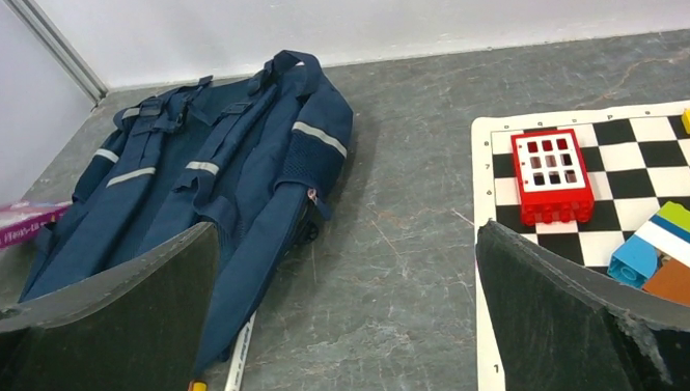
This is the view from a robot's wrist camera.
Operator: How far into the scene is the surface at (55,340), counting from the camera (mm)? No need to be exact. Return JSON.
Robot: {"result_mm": 69}
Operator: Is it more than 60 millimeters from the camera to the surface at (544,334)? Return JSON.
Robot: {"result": true}
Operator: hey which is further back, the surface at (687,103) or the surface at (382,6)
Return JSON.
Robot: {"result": "surface at (382,6)"}
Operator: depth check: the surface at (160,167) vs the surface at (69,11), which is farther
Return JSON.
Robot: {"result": "surface at (69,11)"}
